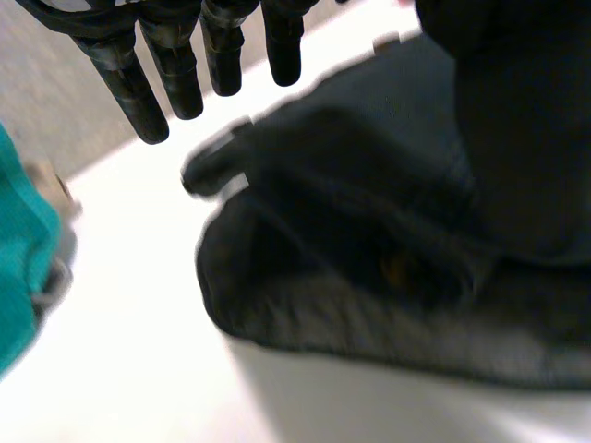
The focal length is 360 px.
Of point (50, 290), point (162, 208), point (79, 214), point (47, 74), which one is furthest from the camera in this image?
point (47, 74)

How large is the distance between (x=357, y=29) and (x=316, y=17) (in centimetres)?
20.6

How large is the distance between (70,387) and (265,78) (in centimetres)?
52.4

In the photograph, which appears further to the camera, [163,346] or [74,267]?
[74,267]

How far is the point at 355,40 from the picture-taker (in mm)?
561

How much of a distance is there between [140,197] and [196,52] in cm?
39.0

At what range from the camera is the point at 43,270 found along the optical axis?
0.307 m

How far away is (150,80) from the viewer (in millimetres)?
656

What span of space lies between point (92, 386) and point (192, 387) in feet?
0.243

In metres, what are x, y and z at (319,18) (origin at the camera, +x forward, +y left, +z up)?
(0.778, -0.049, 0.445)

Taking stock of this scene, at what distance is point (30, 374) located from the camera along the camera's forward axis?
25.6 cm

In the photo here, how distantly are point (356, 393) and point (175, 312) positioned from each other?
0.454 ft

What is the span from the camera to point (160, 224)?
13.75 inches

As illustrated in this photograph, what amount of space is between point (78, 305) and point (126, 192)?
18.9 centimetres

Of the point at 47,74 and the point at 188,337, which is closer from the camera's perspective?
the point at 188,337

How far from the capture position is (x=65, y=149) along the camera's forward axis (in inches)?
24.70

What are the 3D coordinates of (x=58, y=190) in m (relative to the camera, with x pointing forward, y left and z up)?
(0.417, 0.276, 0.040)

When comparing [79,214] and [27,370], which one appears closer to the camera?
[27,370]

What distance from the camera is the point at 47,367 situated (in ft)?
0.839

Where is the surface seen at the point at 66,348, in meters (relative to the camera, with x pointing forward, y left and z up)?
(0.264, 0.170, -0.091)

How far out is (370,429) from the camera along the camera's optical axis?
0.573ft

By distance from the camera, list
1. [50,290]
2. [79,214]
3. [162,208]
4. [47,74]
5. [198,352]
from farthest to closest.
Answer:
1. [47,74]
2. [79,214]
3. [162,208]
4. [50,290]
5. [198,352]

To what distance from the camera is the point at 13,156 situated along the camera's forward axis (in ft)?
1.201
